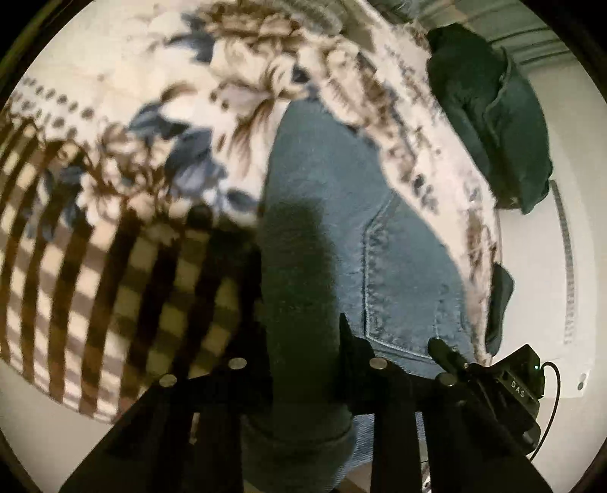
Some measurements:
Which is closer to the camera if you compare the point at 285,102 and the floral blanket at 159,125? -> the floral blanket at 159,125
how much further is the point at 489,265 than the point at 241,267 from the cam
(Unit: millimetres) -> 337 millimetres
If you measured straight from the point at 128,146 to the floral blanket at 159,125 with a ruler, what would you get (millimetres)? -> 27 millimetres
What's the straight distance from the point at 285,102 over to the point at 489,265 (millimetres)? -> 620 millimetres
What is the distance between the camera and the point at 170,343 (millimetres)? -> 116 millimetres
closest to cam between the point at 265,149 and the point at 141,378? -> the point at 141,378
